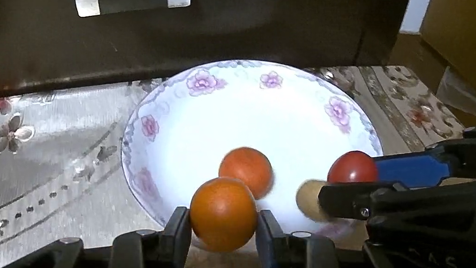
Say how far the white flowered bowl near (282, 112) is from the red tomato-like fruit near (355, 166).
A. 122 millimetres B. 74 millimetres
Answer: A. 122 millimetres
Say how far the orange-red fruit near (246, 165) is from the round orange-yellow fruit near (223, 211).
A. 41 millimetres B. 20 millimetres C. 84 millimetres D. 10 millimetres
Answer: C. 84 millimetres
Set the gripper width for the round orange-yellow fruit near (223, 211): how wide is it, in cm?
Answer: 2.8 centimetres
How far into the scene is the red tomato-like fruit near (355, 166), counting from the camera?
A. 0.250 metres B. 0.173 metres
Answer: B. 0.173 metres
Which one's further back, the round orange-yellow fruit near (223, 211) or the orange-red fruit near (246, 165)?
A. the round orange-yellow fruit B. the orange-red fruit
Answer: B. the orange-red fruit
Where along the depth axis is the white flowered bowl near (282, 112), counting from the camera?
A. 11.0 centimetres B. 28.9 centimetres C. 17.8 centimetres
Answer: B. 28.9 centimetres
